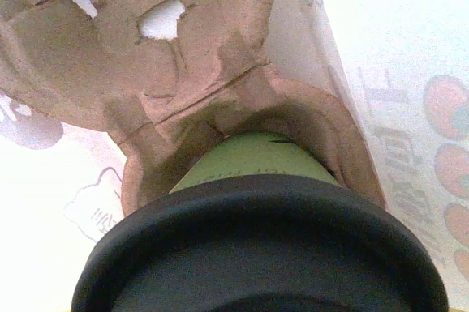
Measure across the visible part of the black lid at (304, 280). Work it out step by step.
Physical size: about 7.8 cm
Endpoints: (78, 282), (440, 280)
Size in the image = sqrt((440 - 78)^2 + (282 - 280)^2) = 362 px
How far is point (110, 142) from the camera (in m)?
0.16
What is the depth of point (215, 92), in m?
0.15
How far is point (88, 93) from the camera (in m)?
0.15
